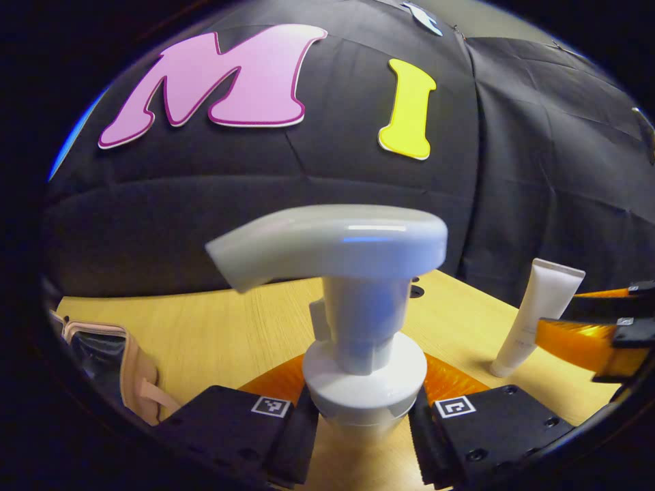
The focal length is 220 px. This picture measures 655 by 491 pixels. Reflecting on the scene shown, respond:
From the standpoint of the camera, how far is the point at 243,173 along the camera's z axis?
0.311 m

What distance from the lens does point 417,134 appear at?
0.414 m

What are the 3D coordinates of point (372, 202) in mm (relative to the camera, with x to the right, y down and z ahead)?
(91, -100, 431)

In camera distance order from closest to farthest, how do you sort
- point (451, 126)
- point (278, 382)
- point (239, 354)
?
point (278, 382)
point (239, 354)
point (451, 126)

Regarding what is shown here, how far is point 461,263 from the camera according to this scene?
65.8 centimetres

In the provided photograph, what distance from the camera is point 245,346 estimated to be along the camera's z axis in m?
0.285

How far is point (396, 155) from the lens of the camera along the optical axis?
1.359 ft

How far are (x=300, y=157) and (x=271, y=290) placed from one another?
0.291 metres

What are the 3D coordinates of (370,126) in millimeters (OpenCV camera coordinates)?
(73, -268, 366)

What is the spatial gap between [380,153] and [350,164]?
7.7cm

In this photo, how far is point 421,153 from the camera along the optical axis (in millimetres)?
435

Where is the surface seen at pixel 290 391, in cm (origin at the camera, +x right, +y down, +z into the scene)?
(-2.3, 8.2, 8.6)

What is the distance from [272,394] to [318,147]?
0.380 meters

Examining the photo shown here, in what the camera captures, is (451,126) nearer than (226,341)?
No

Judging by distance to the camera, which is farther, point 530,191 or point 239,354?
point 530,191

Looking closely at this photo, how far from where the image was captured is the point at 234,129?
27.8 centimetres

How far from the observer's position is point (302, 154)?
1.111ft

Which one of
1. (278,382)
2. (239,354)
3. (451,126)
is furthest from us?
(451,126)

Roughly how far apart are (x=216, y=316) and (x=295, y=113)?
41.4 cm

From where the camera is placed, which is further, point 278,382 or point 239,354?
point 239,354

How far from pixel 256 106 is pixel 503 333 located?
2.026 ft

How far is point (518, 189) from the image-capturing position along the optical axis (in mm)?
480

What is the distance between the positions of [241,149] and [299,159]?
0.101m
